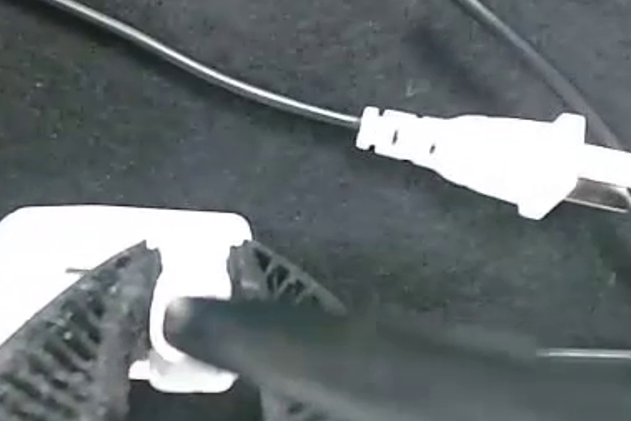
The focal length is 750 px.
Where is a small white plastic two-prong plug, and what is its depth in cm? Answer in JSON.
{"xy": [533, 165], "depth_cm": 13.0}
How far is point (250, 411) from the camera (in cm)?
15.6
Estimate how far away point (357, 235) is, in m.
0.15
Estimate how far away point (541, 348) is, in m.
0.15
